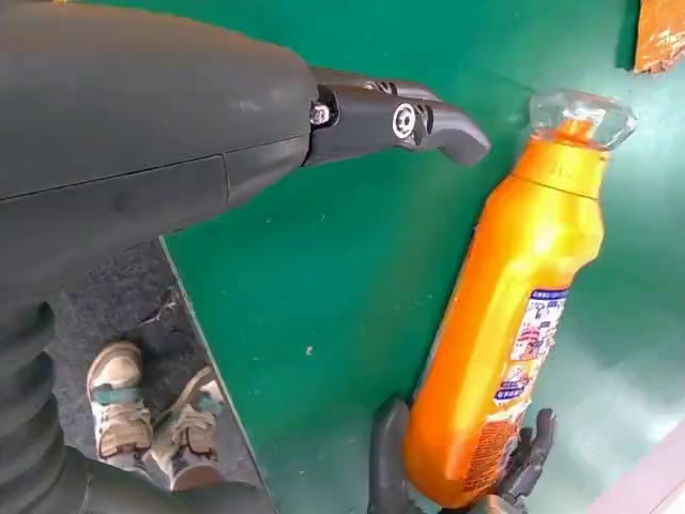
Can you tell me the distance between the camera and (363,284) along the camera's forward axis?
0.930ft

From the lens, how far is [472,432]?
0.302m

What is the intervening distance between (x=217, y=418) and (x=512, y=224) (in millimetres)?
1061

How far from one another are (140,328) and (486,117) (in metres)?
0.965

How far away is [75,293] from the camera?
949 millimetres

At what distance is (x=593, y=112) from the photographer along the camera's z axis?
256 mm

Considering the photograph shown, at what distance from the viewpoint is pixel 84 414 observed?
1.049 m

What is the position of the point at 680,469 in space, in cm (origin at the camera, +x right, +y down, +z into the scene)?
(96.7, 60.9, 125.0)

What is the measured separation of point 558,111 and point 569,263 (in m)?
0.091

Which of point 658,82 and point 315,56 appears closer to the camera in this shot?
point 315,56

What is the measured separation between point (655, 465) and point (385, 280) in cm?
143.3

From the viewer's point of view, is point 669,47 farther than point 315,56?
Yes

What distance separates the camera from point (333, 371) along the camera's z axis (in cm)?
30.2

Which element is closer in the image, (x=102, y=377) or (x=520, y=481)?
(x=520, y=481)

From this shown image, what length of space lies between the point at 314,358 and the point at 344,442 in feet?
0.301

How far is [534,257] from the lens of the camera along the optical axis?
27.0 centimetres

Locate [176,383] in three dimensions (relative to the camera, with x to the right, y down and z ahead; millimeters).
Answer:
(-404, 310, 1135)

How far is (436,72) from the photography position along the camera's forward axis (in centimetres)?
24.5

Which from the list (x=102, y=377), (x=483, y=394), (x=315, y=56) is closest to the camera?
(x=315, y=56)

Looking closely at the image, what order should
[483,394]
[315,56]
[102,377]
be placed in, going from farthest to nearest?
[102,377] → [483,394] → [315,56]

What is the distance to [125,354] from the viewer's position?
0.992m

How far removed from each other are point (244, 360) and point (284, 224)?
82 mm

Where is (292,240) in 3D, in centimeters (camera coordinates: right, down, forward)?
(-2.6, -0.9, 24.6)
